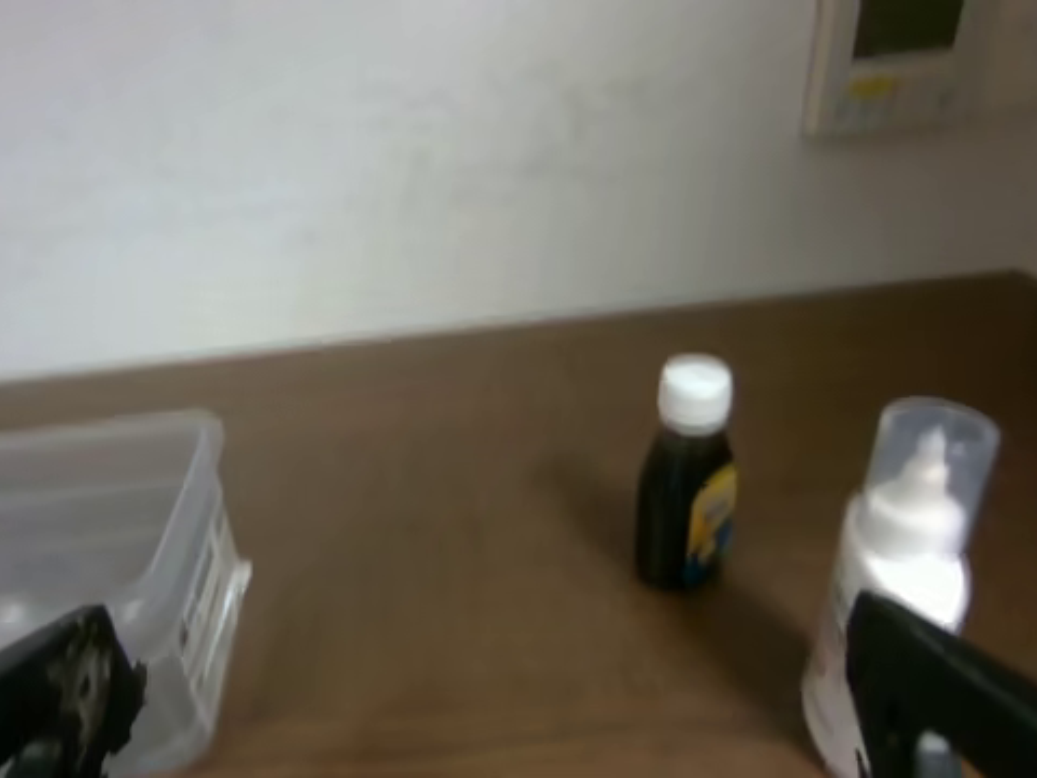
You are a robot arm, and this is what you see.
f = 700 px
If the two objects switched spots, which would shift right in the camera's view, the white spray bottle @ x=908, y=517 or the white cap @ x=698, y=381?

the white cap

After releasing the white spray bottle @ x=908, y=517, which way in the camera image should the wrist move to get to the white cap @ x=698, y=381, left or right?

left

